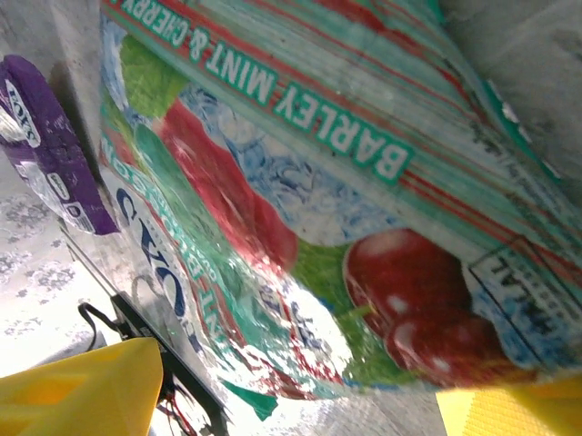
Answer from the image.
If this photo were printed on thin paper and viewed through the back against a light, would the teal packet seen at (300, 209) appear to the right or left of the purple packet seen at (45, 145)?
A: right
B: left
B
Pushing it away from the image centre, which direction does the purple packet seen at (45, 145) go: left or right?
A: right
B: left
B
